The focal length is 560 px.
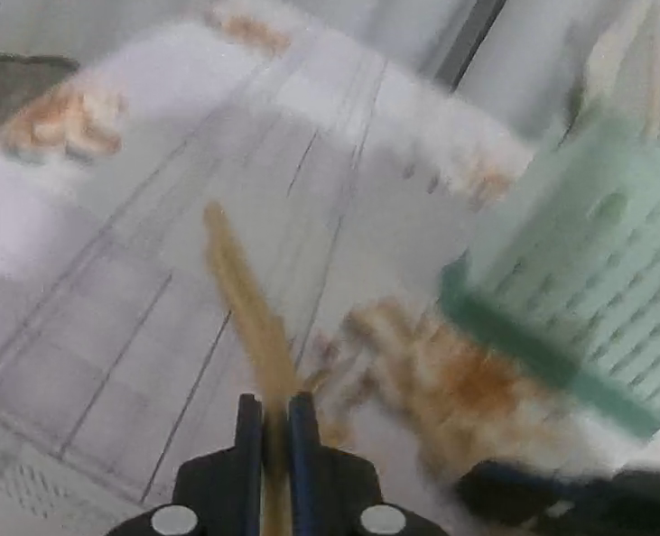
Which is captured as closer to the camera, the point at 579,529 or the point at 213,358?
the point at 579,529

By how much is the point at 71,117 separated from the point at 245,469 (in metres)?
0.227

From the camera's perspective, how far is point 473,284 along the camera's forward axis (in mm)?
277

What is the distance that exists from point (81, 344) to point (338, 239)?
0.152m

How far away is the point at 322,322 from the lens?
24.1 centimetres

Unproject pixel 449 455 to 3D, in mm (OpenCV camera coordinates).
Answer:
(51, 78, 222)

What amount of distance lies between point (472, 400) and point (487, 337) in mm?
46

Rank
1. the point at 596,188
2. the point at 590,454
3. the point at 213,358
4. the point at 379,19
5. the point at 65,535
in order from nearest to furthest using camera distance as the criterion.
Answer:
the point at 65,535, the point at 213,358, the point at 596,188, the point at 590,454, the point at 379,19

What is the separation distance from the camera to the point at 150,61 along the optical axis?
0.337 m

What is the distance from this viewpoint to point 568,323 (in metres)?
0.274

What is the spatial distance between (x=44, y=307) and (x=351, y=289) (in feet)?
0.468

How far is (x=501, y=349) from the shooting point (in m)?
0.289

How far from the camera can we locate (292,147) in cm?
33.8

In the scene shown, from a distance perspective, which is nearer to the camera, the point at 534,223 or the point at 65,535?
the point at 65,535

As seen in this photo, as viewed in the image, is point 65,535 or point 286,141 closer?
point 65,535

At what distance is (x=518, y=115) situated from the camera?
1.007 metres

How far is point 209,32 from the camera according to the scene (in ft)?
1.378

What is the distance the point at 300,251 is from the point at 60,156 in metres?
0.123

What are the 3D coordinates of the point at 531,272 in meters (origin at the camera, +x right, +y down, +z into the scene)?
(0.100, 0.002, 0.264)

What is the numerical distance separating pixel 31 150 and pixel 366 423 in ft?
0.626

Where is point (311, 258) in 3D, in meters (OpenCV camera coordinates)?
(-0.009, -0.005, 0.268)

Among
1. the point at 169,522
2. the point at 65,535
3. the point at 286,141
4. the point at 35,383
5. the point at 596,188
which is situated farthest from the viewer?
the point at 286,141

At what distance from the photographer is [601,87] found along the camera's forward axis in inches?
8.64
